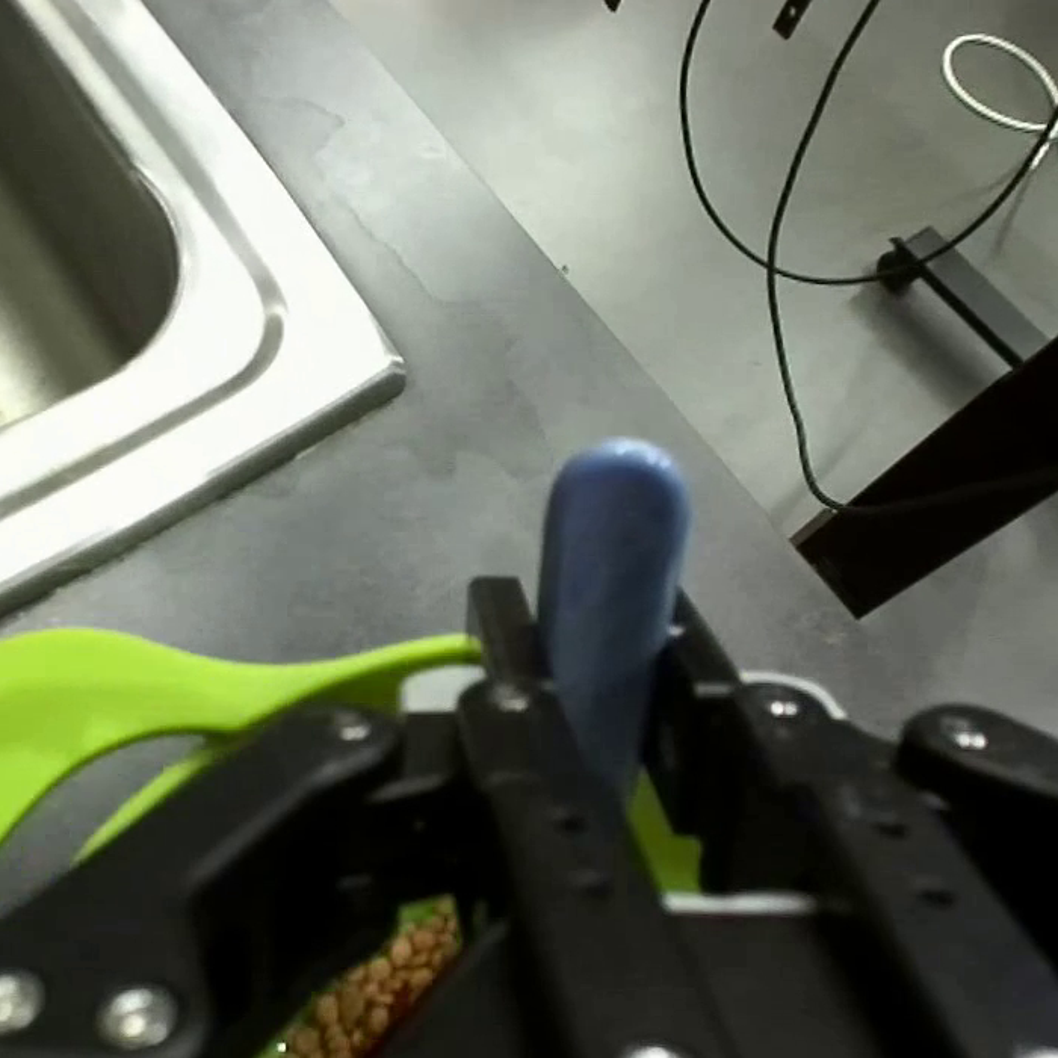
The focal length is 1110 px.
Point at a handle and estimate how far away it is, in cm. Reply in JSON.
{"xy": [615, 559], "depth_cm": 14.7}
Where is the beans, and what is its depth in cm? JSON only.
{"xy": [368, 999], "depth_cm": 22.9}
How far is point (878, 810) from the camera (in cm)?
10.0
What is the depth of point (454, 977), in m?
0.089
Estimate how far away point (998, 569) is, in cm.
142.1
